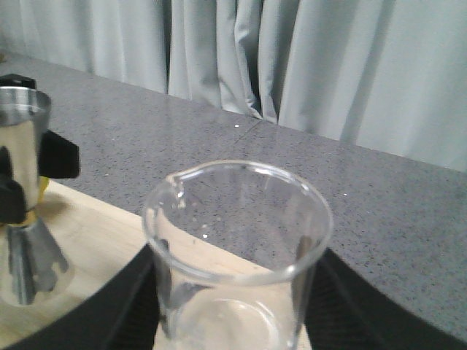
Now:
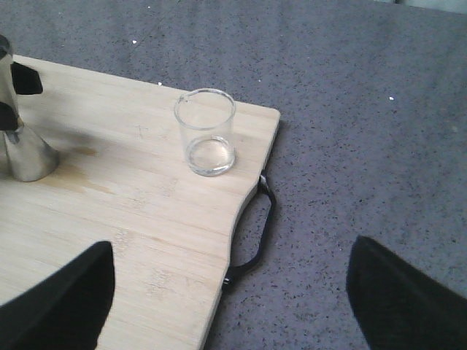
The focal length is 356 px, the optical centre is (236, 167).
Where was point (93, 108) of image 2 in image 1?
[118, 262]
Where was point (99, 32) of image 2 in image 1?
[148, 165]
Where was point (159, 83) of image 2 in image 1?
[204, 236]
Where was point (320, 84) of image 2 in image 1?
[399, 267]
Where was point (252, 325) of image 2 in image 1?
out of view
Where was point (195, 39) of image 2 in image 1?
hidden
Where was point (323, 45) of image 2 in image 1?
[395, 213]
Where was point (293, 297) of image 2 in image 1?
out of view
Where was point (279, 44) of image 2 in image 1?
[343, 205]
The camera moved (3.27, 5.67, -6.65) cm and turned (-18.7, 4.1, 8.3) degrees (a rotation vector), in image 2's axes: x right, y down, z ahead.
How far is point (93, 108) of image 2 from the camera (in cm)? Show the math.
Same point in image 1: (118, 262)
Lens distortion: small
Without the rotation = (118, 262) rotated by (18.7, -4.1, -8.3) degrees = (101, 162)
Parallax in y = 162 - 108 = 54 px
Pixels from centre = 162 - 167 = -5 px
Depth = (focal length * move down - pixels from centre * move ahead) / parallax = (356 * 5.67 - (-5) * (-6.65)) / 54 = (2018.52 - 33.25) / 54 = 1985.27 / 54 = 36.8 cm
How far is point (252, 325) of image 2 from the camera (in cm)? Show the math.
Same point in image 1: out of view, so can't triangulate
Depth by eye ~ 24.9 cm
